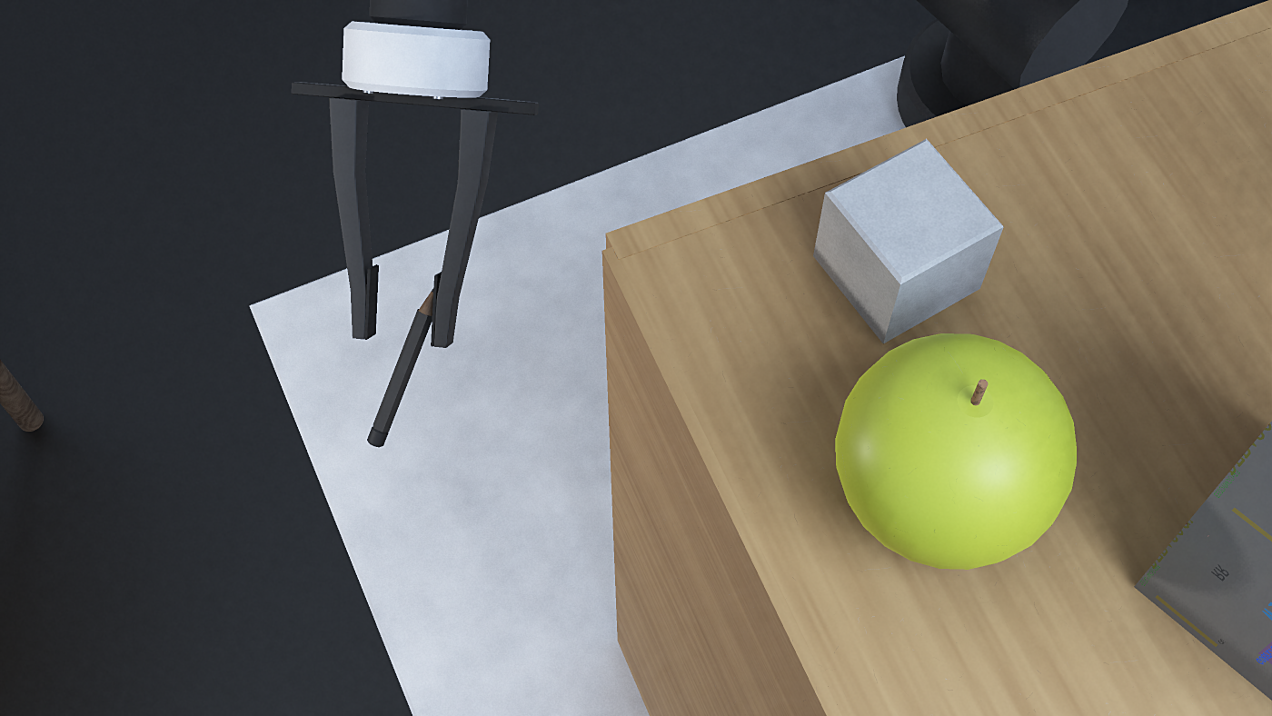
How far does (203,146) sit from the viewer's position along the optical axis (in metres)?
1.888

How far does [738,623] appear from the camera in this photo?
494 mm

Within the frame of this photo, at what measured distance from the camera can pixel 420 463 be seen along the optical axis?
898 millimetres

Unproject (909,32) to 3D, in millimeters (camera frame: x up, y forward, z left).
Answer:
(423, 1973, -355)

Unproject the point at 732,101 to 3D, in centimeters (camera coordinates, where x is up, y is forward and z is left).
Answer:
(32.4, 192.0, -12.2)

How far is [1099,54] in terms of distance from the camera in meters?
1.955

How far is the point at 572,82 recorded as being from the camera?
6.348ft

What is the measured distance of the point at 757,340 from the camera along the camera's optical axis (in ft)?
1.562

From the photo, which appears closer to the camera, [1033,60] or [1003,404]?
[1003,404]

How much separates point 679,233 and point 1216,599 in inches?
7.74

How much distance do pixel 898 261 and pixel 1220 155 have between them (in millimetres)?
141

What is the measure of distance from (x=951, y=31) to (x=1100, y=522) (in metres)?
0.550

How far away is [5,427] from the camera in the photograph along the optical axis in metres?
1.704

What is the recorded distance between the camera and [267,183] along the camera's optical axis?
186.1 centimetres

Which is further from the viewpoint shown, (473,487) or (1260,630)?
(473,487)

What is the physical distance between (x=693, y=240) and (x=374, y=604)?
17.18 inches

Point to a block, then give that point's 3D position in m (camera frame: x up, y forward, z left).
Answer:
(905, 240), at (0.035, 0.448, -0.079)

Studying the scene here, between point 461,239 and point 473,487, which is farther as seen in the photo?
point 473,487
